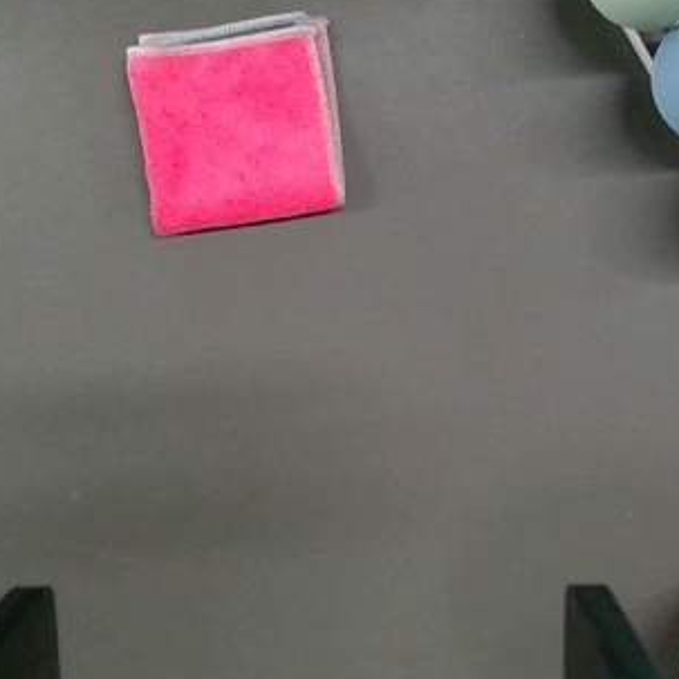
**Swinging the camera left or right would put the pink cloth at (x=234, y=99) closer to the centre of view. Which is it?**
left

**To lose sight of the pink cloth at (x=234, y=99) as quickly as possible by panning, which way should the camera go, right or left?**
right

